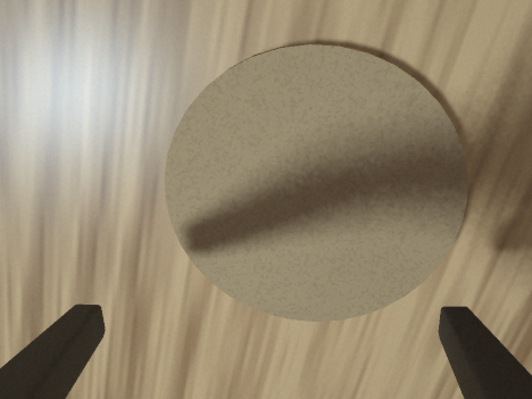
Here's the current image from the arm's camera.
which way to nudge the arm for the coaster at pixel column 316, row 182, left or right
Right
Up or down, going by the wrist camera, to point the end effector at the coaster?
Up
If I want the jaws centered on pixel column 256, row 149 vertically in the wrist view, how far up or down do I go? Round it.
4 centimetres up
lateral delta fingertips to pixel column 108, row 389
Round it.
7 centimetres to the left
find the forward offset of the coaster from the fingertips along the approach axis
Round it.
~3 centimetres
